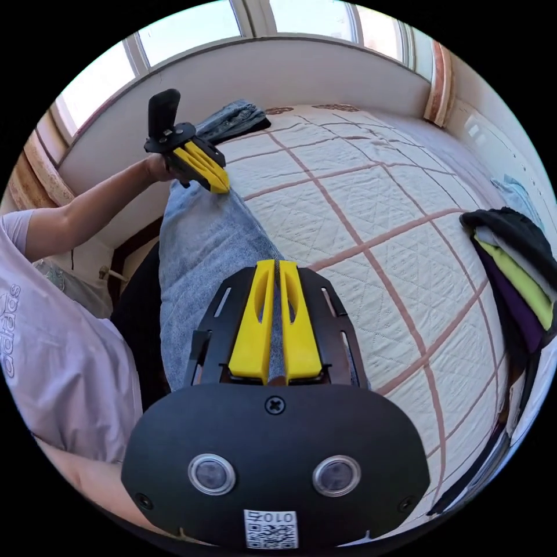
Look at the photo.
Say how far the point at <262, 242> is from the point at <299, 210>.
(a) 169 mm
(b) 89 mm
(b)
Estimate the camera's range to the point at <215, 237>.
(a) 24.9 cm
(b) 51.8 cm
(a)
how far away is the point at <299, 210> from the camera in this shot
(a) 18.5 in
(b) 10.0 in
(b)
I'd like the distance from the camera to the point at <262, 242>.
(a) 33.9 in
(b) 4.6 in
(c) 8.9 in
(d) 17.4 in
(c)
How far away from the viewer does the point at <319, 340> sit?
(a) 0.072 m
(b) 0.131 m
(a)
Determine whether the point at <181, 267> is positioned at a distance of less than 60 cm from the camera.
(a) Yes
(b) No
(a)
